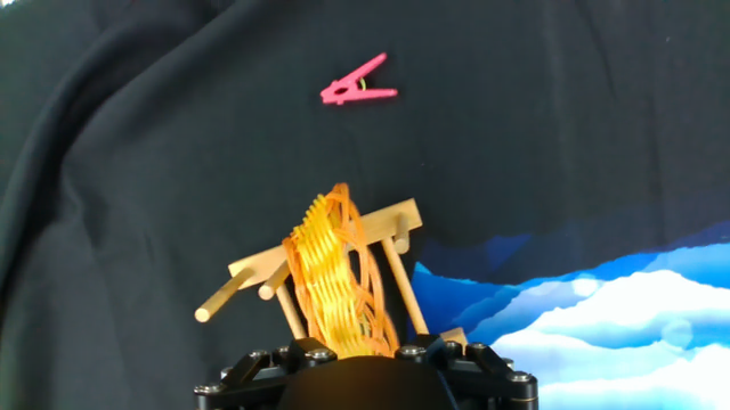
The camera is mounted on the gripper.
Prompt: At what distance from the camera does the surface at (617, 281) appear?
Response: ~0.40 meters.

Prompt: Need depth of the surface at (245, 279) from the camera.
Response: ~0.39 meters.

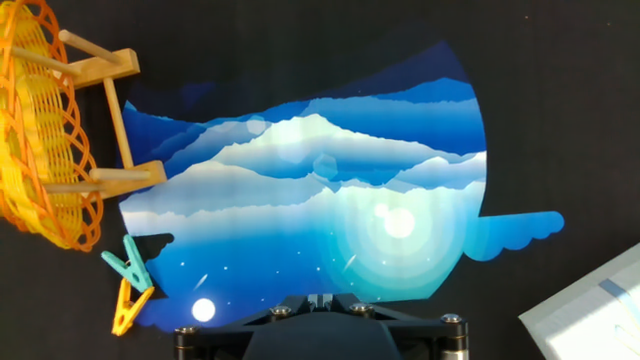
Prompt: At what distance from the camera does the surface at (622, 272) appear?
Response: ~0.39 meters.

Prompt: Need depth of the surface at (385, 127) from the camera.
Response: ~0.44 meters.

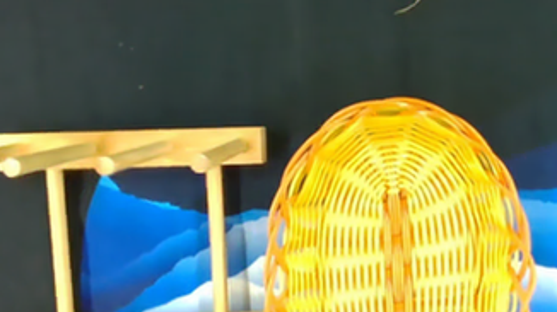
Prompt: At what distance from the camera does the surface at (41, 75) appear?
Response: ~0.48 meters.

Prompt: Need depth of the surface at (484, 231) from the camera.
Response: ~0.43 meters.

